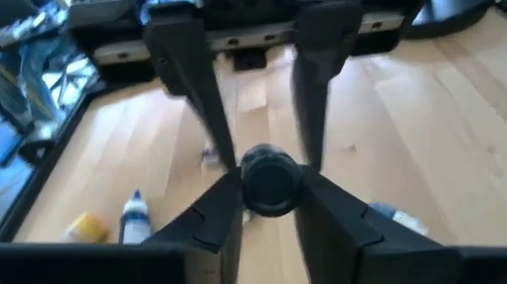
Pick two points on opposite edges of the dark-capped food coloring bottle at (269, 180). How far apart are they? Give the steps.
True size ≈ 1.8 cm
Edge pixels: (243, 180), (301, 180)
Size in pixels = 301 − 243 = 58 px
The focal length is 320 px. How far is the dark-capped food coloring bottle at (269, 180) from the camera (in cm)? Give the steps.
Depth = focal length × true size / size in pixels = 320 × 1.8 / 58 = 9.9 cm
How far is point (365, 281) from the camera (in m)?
0.062
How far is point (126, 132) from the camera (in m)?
0.555
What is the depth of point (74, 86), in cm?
304.4
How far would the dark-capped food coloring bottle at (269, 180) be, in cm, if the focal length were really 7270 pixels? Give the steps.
Depth = focal length × true size / size in pixels = 7270 × 1.8 / 58 = 225.6 cm
